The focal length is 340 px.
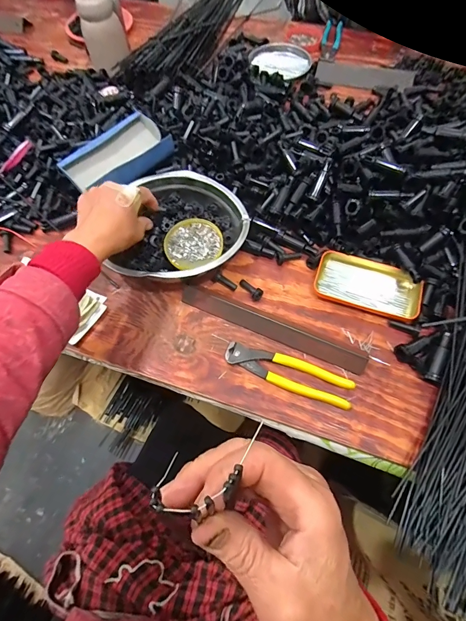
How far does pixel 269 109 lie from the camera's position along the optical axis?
2.010 ft

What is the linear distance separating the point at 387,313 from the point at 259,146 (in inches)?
13.06

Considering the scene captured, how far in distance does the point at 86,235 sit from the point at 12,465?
1.114 metres

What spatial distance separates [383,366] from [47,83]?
0.845m

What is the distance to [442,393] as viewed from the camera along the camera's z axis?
16.32 inches

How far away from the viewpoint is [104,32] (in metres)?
0.698

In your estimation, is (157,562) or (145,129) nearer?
(157,562)

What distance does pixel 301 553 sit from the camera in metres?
0.175

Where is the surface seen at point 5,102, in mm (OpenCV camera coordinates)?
(-447, -410, 665)

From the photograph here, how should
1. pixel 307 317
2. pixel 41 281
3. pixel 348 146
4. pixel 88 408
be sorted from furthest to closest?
1. pixel 88 408
2. pixel 348 146
3. pixel 307 317
4. pixel 41 281

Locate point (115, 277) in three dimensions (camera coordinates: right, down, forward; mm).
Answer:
(-181, -51, 521)

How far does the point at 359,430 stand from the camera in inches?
16.32

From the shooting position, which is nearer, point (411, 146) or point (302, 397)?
point (302, 397)

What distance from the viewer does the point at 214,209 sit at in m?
0.535

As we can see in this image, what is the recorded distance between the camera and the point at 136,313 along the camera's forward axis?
1.613 ft

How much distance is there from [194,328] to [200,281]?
2.98 inches

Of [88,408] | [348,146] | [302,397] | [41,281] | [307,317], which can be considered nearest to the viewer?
[41,281]

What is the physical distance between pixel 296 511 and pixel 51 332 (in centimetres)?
28.2

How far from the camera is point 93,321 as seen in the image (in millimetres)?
481

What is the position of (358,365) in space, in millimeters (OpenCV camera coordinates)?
(165, 72, 444)

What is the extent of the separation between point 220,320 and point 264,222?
0.175 m

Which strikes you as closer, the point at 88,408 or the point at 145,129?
the point at 145,129

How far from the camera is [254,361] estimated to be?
0.446m
